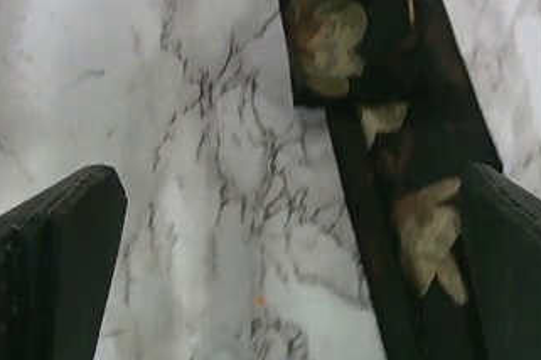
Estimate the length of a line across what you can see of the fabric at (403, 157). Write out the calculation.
Actual size ≈ 4.2 cm
Edge pixels: (341, 177), (488, 132)
Size in the image = sqrt((488 - 341)^2 + (177 - 132)^2) = 154 px
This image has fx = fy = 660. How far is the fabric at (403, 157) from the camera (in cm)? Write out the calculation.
Distance from the camera = focal length * actual size / size in the image = 660 * 4.2 / 154 = 18.0 cm
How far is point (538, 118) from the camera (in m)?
0.185
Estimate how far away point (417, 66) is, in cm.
17.9
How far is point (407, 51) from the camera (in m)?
0.175
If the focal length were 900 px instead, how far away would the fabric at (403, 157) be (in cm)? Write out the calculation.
Distance from the camera = focal length * actual size / size in the image = 900 * 4.2 / 154 = 24.5 cm
